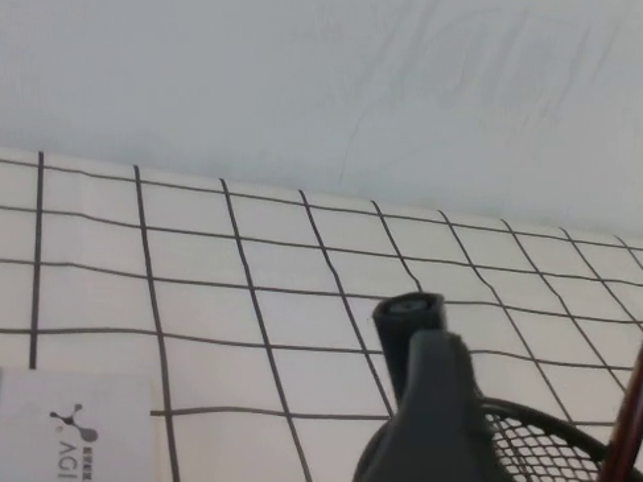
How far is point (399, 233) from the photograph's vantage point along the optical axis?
45.0cm

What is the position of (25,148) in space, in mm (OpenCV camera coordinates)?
(-140, -44, 384)

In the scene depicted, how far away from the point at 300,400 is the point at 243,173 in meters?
0.164

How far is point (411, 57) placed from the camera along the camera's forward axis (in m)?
0.431

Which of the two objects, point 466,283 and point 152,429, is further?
point 466,283

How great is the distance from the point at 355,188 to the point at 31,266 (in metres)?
0.206

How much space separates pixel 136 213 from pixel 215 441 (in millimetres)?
136

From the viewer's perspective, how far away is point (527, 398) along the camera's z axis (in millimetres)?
360

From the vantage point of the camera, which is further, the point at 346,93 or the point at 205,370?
the point at 346,93

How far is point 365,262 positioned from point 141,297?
0.424 ft

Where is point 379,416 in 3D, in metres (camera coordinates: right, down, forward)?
(0.023, 0.069, 0.315)

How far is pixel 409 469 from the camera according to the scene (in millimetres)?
69

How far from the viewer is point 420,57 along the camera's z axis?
43.3 cm

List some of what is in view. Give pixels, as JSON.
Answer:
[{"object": "black marker", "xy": [403, 316]}]

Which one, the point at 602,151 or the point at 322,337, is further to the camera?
the point at 602,151

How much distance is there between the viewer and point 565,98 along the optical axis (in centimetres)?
47.4

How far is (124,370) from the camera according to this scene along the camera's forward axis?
28.3cm

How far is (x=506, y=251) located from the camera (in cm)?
47.5
